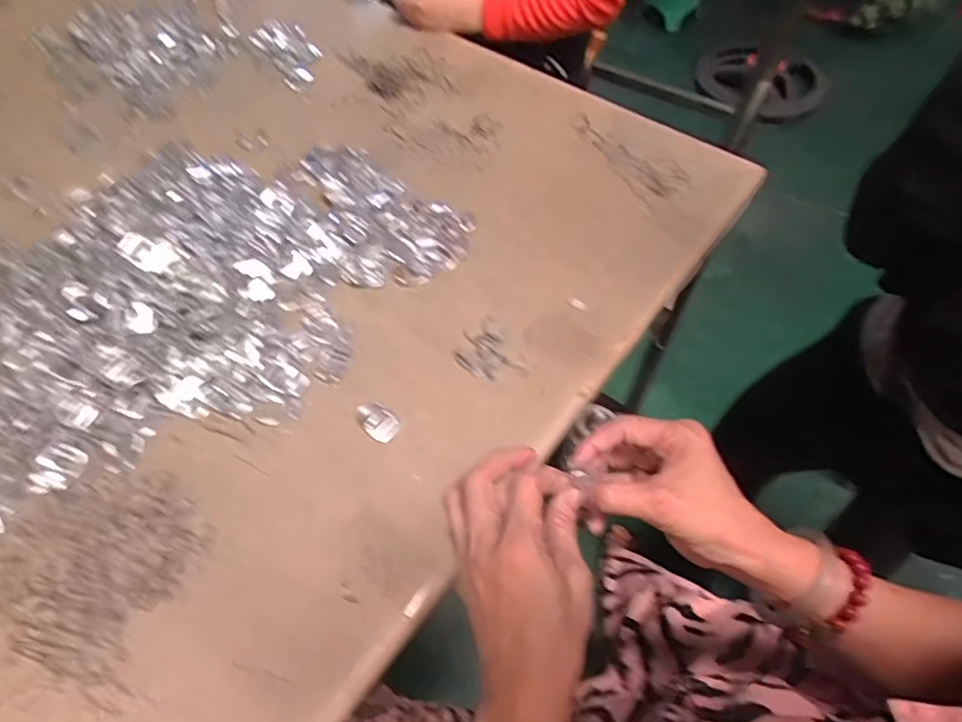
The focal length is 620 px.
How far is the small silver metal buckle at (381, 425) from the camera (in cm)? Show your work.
Edge pixels: (359, 405), (393, 439)
Real size ≈ 4.5 cm
Size in the image = √((393 - 359)² + (439 - 405)²) = 48 px
Depth = focal length · real size / size in the image = 620 · 4.5 / 48 = 58.1 cm
